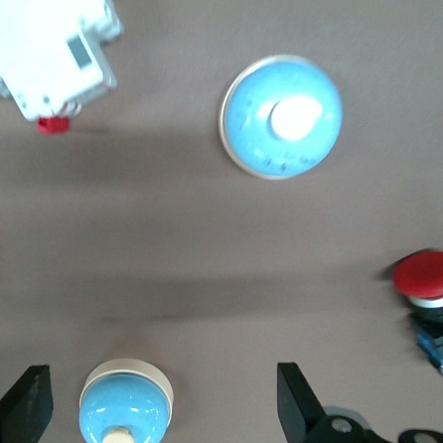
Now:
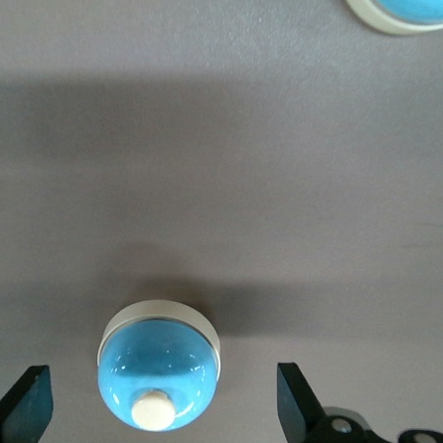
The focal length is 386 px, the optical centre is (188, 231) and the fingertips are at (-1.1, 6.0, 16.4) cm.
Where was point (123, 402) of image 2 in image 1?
[96, 437]
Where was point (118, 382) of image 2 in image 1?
[93, 422]
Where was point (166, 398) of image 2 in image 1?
[128, 433]
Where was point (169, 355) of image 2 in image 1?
[131, 400]
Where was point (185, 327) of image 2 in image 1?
[143, 379]
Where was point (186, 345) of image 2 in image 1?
[143, 392]
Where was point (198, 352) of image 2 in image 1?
[152, 397]
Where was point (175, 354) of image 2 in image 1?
[135, 399]
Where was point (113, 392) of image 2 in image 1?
[89, 430]
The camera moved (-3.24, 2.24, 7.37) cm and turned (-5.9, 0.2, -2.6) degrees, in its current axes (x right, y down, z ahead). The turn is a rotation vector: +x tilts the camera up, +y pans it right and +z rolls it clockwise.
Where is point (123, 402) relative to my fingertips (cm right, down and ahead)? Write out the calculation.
Match in image 1: (96, 437)
Lens distortion: small
Without the rotation = (96, 437) rotated by (5.9, -0.2, 2.6) degrees = (91, 384)
Shift in x = 91 − 123 = -32 px
Pixels from centre = 91 − 188 = -97 px
Depth = (focal length × move right − pixels from centre × move ahead) / shift = (386 × (-3.24) − (-97) × 7.37) / (-32) = (-1250.64 − (-714.89)) / (-32) = -535.75 / (-32) = 16.7 cm
Right of the camera = (x − centre x) × depth / focal length = (123 − 188) × 16.7 / 386 = -2.8 cm
Down from the camera = (y − centre y) × depth / focal length = (402 − 231) × 16.7 / 386 = 7.4 cm
Offset = (right, down, depth) − fingertips = (-2.8, 7.4, 16.7) − (-1.1, 6.0, 16.4) = (-1.7, 1.4, 0.3) cm
If I closed now, would that point be between the fingertips? maybe
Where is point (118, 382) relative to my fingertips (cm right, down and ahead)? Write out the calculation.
Match in image 1: (93, 422)
Lens distortion: small
Without the rotation = (93, 422) rotated by (5.9, -0.2, 2.6) degrees = (88, 371)
Shift in x = 88 − 118 = -30 px
Pixels from centre = 88 − 188 = -100 px
Depth = (focal length × move right − pixels from centre × move ahead) / shift = (386 × (-3.24) − (-100) × 7.37) / (-30) = (-1250.64 − (-737)) / (-30) = -513.64 / (-30) = 17.1 cm
Right of the camera = (x − centre x) × depth / focal length = (118 − 188) × 17.1 / 386 = -3.1 cm
Down from the camera = (y − centre y) × depth / focal length = (382 − 231) × 17.1 / 386 = 6.7 cm
Offset = (right, down, depth) − fingertips = (-3.1, 6.7, 17.1) − (-1.1, 6.0, 16.4) = (-2.0, 0.7, 0.7) cm
If I closed now, would that point be between the fingertips? maybe
